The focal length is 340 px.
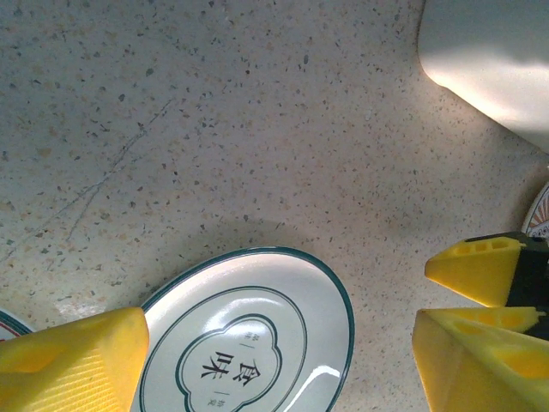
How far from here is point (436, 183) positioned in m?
0.29

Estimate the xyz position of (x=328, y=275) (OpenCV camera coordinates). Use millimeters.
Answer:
(37, 48, 228)

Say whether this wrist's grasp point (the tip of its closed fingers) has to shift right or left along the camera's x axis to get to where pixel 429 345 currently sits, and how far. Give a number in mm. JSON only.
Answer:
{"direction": "right", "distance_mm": 38}

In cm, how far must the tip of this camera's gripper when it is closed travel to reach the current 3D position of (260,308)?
13.2

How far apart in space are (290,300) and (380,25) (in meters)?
0.20

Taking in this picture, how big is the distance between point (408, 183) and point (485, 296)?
3.97 inches

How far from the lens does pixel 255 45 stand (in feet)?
0.62

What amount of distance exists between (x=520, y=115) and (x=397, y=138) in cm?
11.1

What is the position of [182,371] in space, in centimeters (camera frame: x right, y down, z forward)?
(-5.6, 10.0, 20.1)

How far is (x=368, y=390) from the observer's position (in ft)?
1.01

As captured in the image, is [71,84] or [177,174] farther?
[177,174]

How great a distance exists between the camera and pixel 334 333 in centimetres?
25.2

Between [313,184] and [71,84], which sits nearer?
[71,84]

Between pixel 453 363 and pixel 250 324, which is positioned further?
pixel 250 324

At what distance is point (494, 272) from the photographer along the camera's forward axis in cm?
23.0

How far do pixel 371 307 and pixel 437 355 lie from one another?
217 mm

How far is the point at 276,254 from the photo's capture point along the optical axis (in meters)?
0.20

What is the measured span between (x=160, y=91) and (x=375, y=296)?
23.0 cm

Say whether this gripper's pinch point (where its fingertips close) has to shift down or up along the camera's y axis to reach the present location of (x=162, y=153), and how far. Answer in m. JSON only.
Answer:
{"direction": "up", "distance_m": 0.062}

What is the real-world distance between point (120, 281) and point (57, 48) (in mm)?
116

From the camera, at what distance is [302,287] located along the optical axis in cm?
23.0

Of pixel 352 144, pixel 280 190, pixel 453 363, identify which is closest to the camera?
pixel 453 363

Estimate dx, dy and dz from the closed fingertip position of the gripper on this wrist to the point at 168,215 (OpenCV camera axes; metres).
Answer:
(-0.060, -0.029, 0.091)

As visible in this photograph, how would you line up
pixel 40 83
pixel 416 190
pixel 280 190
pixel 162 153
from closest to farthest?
1. pixel 40 83
2. pixel 162 153
3. pixel 280 190
4. pixel 416 190

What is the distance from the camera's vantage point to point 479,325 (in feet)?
0.26

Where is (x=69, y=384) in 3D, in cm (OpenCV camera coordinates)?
(-3.8, 3.4, 6.2)

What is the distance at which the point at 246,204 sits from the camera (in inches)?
8.13
